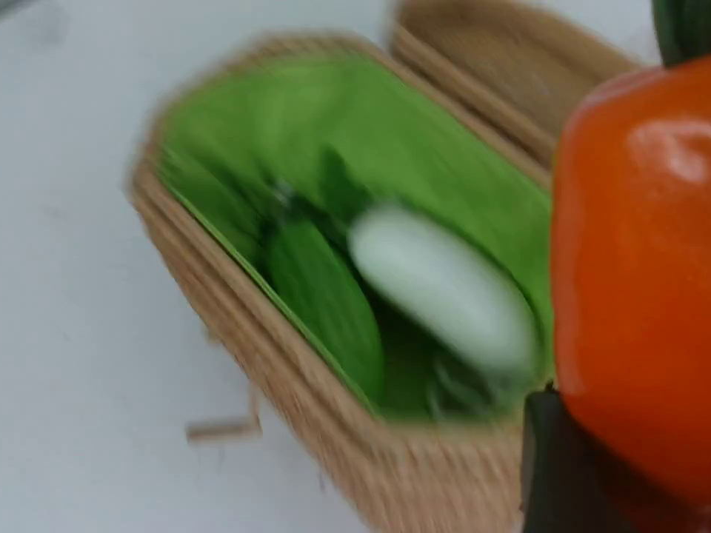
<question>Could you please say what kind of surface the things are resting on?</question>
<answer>They are resting on a plain, pale white or light grey surface.</answer>
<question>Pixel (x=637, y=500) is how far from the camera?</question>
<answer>The depth is 3.8 inches.</answer>
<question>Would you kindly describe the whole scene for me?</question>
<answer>A brown, woven-looking basket with a green lining holds a green vegetable-like item and a white, elongated one. A shiny orange-red object is very close to the camera on the right, next to a dark gripper part. Another brown container is partly visible behind the basket, and the picture is rather blurry.</answer>
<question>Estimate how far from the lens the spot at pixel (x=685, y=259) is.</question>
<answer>About 3.2 inches.</answer>
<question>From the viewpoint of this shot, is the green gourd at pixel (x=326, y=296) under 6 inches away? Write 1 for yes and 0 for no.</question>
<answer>0</answer>
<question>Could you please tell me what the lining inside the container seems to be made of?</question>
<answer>Green fabric or cloth</answer>
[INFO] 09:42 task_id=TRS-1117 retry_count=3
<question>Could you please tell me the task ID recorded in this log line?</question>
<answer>TRS-1117</answer>
